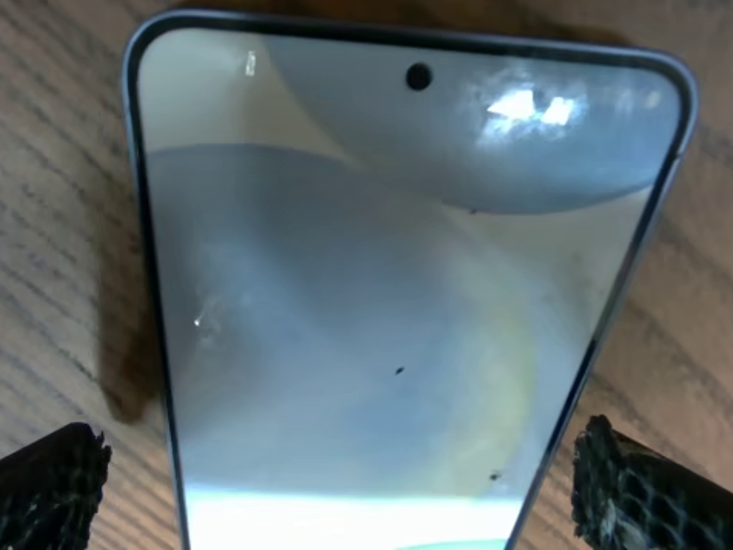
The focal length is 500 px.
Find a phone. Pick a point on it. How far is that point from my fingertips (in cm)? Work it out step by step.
Where the fingertips would meet: at (339, 451), depth ≈ 9.5 cm
Phone: at (402, 181), depth ≈ 7.8 cm
Ahead = object depth − fingertip depth = 7.8 − 9.5 = -1.7 cm
Right of the fingertips ≈ 1.0 cm
Down from the fingertips ≈ -4.8 cm
Straight-line distance = √(ahead² + right² + down²) = √((-1.7)² + 1.0² + (-4.8)²) = 5.2 cm
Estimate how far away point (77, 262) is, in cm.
8.9
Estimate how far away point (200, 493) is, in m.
0.11
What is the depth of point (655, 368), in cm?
10.5
